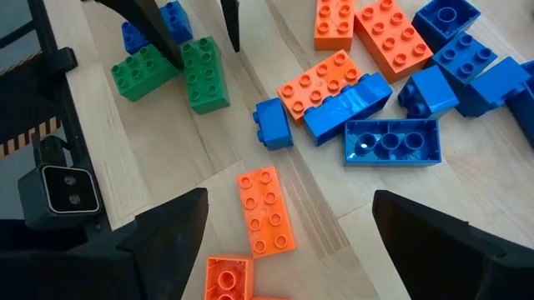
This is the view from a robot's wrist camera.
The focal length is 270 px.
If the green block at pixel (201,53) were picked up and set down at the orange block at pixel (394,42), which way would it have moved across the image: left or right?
right
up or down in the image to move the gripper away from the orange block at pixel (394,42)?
down
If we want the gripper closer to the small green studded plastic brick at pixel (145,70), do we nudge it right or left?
left
